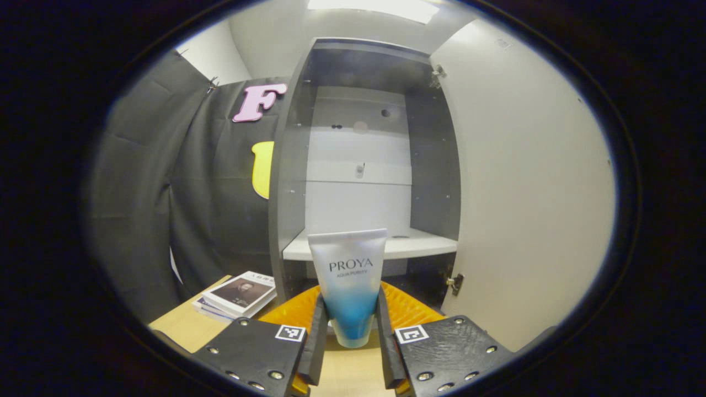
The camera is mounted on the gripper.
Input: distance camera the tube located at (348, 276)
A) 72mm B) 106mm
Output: B
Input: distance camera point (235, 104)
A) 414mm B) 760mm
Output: B
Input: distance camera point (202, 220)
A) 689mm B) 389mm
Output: A
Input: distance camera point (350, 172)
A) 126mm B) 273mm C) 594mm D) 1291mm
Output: C
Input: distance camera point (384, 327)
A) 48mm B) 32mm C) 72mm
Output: C
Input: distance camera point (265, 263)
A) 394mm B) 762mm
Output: B
